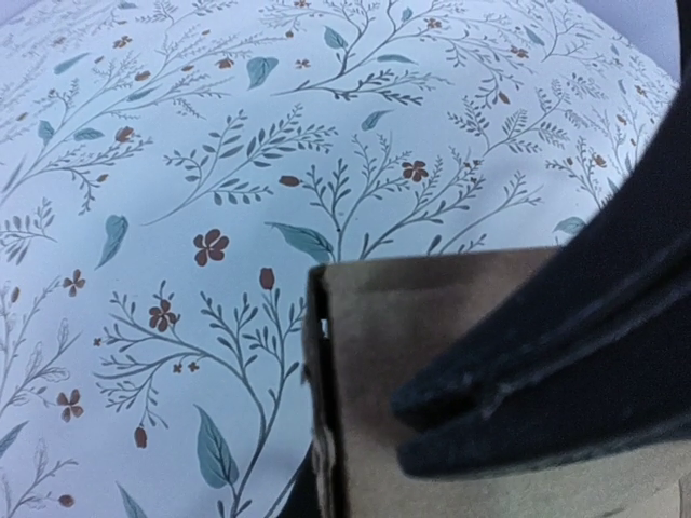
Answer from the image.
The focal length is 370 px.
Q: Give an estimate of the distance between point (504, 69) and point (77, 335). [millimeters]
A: About 310 mm
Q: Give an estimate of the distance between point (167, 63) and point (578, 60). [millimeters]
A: About 346 mm
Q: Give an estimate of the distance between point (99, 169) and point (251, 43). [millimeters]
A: About 129 mm
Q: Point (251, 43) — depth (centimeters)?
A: About 21.6 cm
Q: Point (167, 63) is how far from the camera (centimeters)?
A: About 20.3 cm
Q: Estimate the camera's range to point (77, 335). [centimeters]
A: About 12.8 cm
